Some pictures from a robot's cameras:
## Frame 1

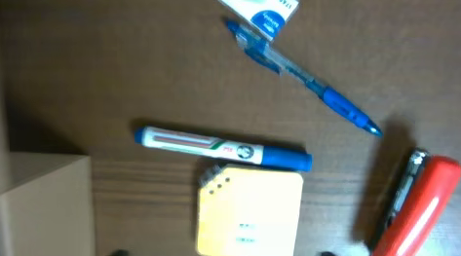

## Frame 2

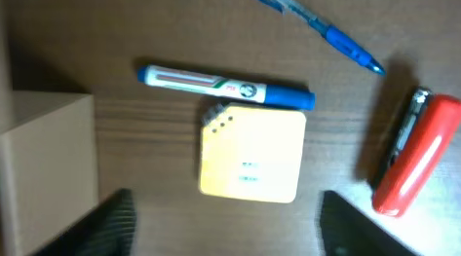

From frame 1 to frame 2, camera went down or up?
down

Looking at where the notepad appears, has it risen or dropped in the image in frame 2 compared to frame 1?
risen

